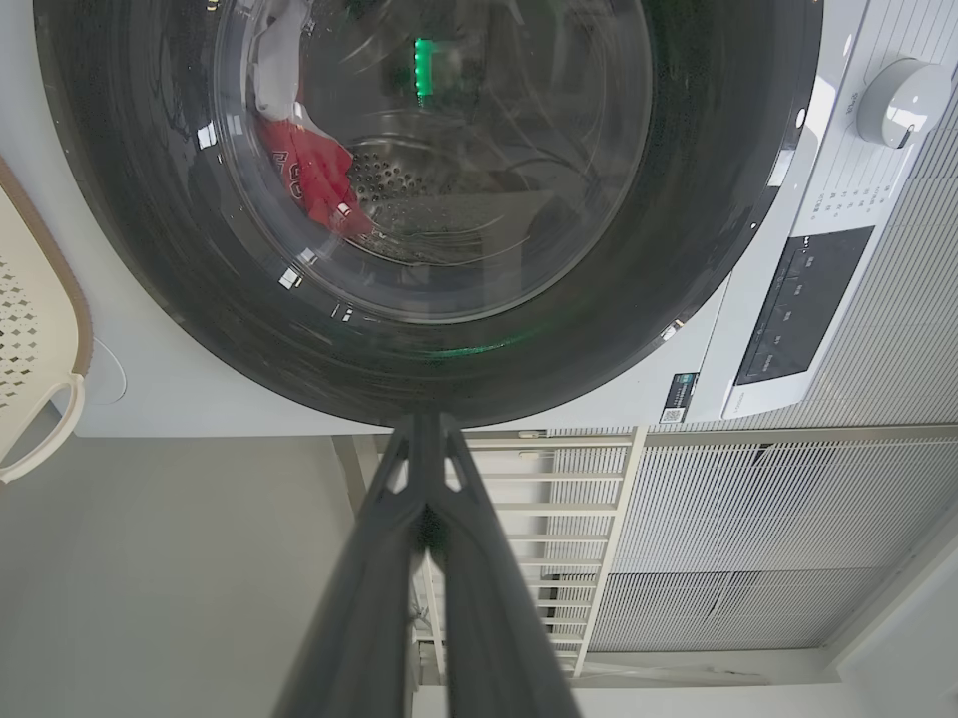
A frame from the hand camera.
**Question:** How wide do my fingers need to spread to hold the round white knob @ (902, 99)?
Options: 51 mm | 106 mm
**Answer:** 51 mm

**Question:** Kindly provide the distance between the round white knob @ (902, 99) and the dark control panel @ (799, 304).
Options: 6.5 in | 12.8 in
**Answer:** 6.5 in

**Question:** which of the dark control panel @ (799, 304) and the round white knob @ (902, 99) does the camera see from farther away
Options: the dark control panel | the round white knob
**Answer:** the dark control panel

